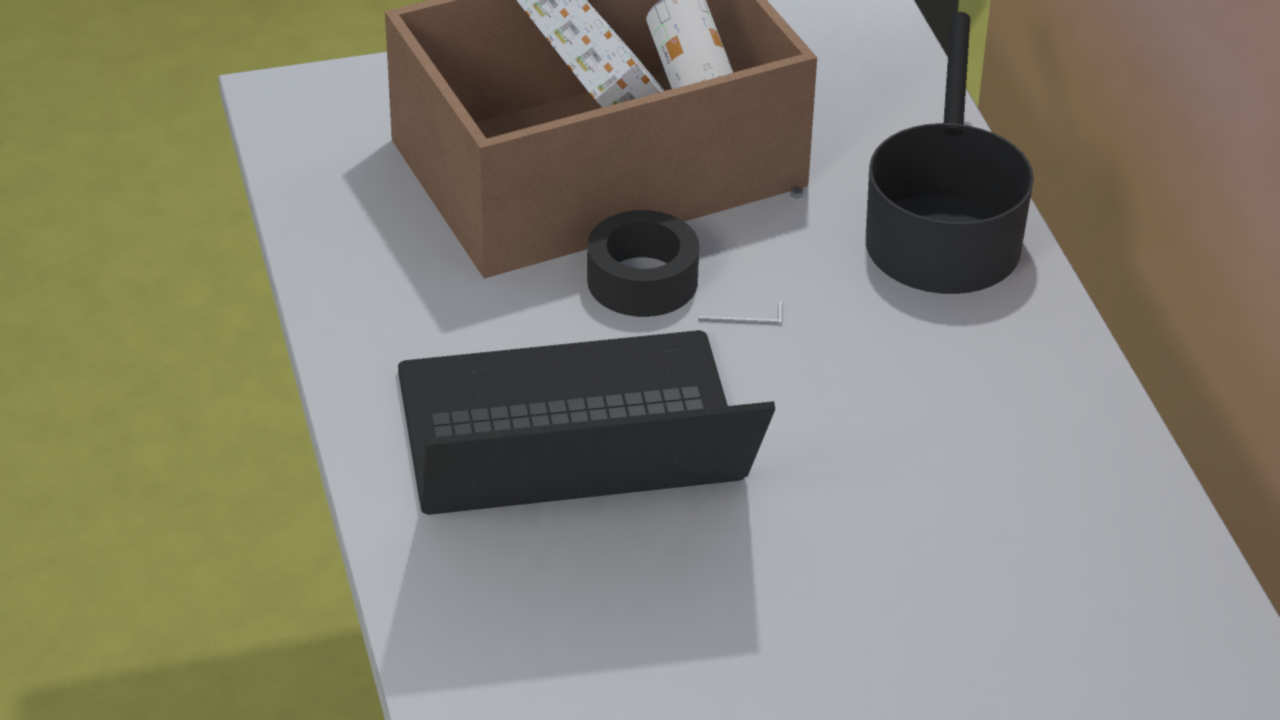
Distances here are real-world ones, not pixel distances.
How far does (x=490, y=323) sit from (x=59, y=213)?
157.9 centimetres

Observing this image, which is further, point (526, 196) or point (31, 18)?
point (31, 18)

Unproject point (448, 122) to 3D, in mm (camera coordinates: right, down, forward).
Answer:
(-196, -243, 2905)

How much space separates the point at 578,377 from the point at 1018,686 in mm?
559

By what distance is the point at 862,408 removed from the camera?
2804 mm

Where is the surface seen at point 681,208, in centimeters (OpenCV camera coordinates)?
(4.4, -16.0, 300.5)

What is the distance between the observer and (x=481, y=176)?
9.365ft

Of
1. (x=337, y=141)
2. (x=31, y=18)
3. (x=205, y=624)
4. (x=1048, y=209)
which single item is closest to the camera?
(x=337, y=141)

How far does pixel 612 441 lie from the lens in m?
2.558

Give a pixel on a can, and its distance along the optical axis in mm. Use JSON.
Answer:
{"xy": [687, 41], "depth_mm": 2975}

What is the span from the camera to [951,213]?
303.0 centimetres

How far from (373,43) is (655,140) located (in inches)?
70.06

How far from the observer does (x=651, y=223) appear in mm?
2942

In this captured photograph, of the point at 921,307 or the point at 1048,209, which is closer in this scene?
the point at 921,307

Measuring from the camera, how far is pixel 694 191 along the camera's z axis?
2.998 meters

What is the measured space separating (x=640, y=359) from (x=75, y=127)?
187.1 cm

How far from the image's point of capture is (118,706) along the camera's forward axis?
3.552 metres

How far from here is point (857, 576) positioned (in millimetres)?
2631
